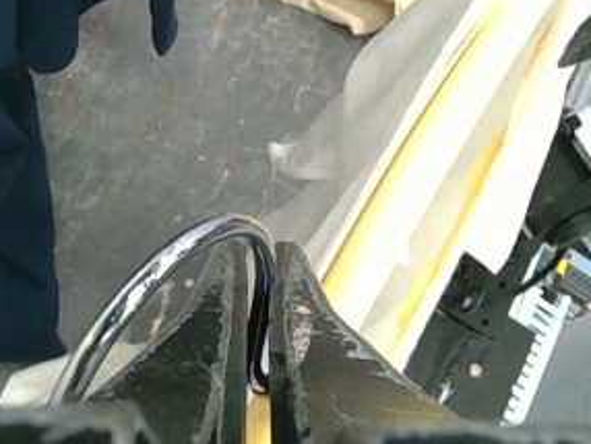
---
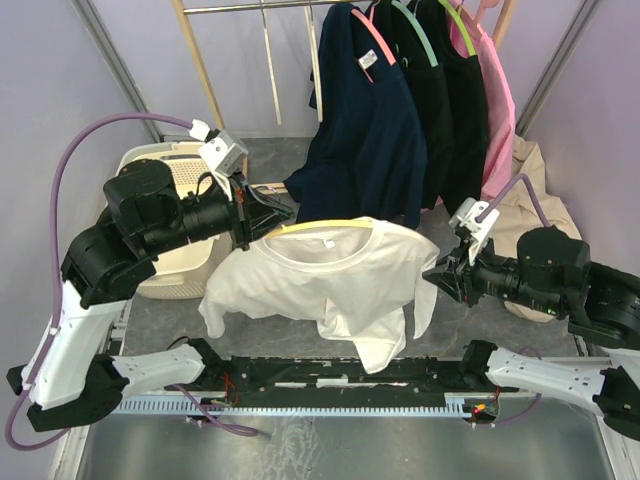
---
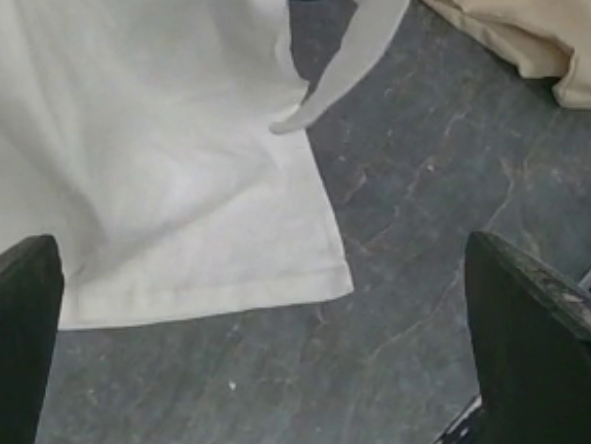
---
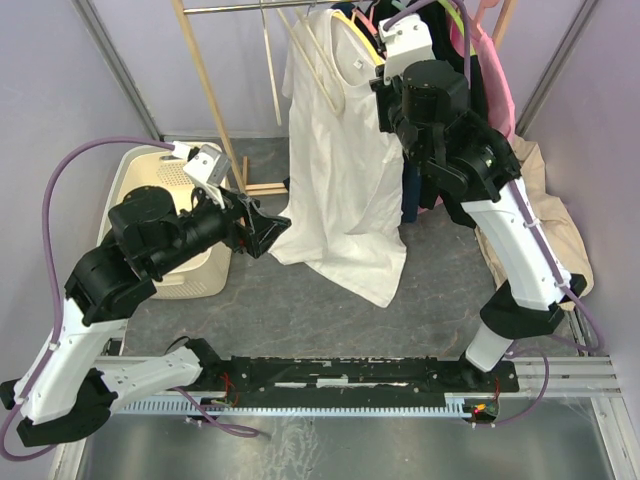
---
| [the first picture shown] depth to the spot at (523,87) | 21 centimetres |
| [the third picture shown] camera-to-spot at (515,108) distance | 74 centimetres |
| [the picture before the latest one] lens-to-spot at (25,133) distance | 46 centimetres |
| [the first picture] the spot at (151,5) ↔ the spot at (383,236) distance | 34 centimetres |
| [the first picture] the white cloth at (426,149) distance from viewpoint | 18 centimetres |
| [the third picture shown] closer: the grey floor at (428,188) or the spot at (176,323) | the spot at (176,323) |
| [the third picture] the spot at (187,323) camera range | 57 centimetres |
